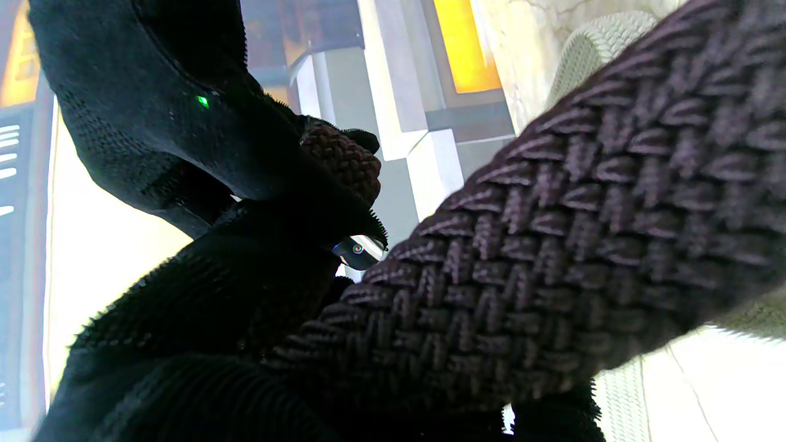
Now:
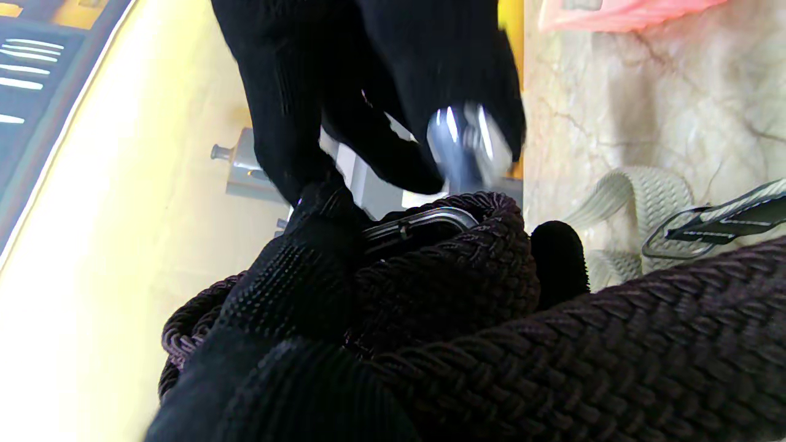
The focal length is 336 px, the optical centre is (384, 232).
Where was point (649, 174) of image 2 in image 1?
[609, 23]
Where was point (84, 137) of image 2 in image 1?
[71, 202]
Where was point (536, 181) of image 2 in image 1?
[514, 84]
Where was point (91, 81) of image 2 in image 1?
[56, 149]
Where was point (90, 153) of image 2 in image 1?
[82, 215]
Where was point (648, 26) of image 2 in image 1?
out of view
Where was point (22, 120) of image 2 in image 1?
[12, 207]
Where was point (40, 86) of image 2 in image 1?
[14, 171]
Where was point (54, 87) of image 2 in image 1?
[28, 166]
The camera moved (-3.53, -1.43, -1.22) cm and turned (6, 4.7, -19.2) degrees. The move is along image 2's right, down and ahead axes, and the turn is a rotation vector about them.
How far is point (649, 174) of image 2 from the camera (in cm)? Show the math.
Same point in image 1: (609, 23)
Lens distortion: small
Corrected for the turn = (609, 23) rotated by (-6, -4.7, 19.2) degrees = (607, 149)
Parallax in x = 607 - 649 = -42 px
Pixels from centre = 607 - 384 = 223 px
Depth = (focal length · move right - pixels from centre · move ahead) / parallax = (336 · (-3.53) - 223 · (-1.22)) / (-42) = (-1186.08 - (-272.06)) / (-42) = -914.02 / (-42) = 21.8 cm
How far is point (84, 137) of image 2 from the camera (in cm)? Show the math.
Same point in image 1: (71, 202)
Lens distortion: small
Corrected for the turn = (71, 202) rotated by (-6, -4.7, 19.2) degrees = (47, 124)
Parallax in x = 47 - 84 = -37 px
Pixels from centre = 47 - 384 = -337 px
Depth = (focal length · move right - pixels from centre · move ahead) / parallax = (336 · (-3.53) - (-337) · (-1.22)) / (-37) = (-1186.08 - 411.14) / (-37) = -1597.22 / (-37) = 43.2 cm
